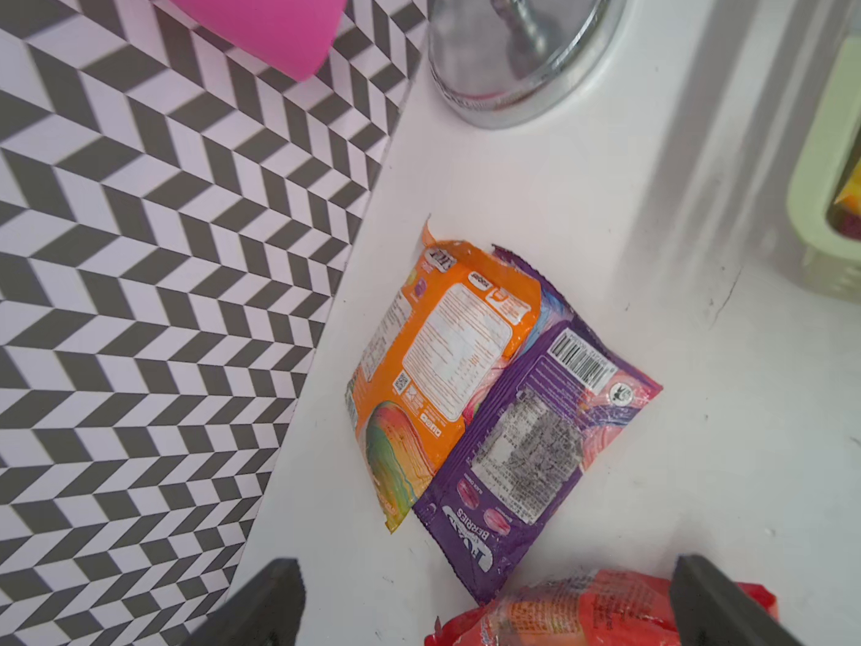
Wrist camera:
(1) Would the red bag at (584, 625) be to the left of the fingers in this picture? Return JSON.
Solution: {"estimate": false}
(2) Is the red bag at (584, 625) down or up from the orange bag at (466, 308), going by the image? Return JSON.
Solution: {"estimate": "down"}
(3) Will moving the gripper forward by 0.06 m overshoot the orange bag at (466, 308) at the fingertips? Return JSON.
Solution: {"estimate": false}
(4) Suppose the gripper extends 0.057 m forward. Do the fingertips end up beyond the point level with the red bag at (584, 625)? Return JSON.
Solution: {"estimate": true}
